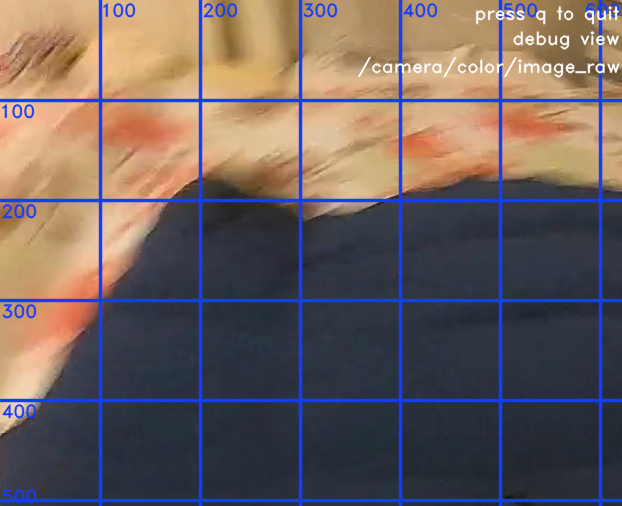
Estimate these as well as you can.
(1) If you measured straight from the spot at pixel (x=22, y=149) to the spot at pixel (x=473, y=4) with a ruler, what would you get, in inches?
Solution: 41.0in
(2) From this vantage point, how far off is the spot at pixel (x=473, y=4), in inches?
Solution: 44.1in
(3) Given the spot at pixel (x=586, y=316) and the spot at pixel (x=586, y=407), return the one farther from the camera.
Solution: The spot at pixel (x=586, y=316)
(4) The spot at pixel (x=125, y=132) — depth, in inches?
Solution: 16.9in
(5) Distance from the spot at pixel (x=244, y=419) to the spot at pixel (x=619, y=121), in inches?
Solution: 17.4in
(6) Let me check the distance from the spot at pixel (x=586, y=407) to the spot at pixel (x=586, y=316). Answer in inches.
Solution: 1.3in
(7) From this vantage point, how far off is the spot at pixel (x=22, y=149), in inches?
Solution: 14.3in
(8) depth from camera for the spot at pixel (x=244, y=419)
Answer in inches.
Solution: 5.1in
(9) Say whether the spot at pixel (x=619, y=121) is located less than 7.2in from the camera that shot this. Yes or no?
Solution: No
